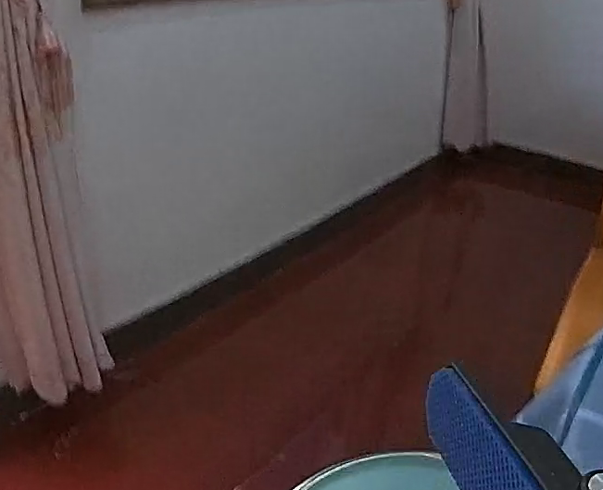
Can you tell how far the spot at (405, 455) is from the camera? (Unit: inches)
15.6
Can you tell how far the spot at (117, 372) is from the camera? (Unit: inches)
54.3
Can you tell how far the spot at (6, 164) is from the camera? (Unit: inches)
34.0
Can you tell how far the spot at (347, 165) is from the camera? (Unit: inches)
80.4
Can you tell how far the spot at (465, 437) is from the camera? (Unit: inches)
4.0
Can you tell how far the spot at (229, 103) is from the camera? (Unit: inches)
57.4
